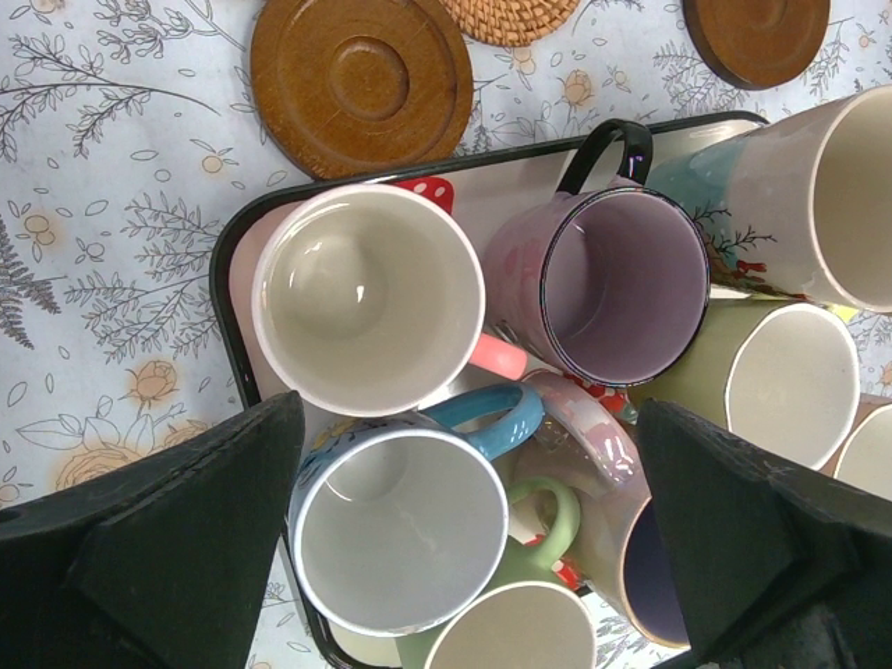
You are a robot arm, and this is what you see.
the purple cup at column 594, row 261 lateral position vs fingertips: Right: 67 mm
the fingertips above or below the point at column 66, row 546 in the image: Above
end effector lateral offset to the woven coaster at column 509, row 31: Right: 17 mm
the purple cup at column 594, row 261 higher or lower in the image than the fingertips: Higher
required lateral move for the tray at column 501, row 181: Right
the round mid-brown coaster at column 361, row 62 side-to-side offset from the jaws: Left: 57 mm
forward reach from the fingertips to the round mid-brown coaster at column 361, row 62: 215 mm
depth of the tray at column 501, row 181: 327 mm
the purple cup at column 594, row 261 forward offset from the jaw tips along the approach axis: 175 mm
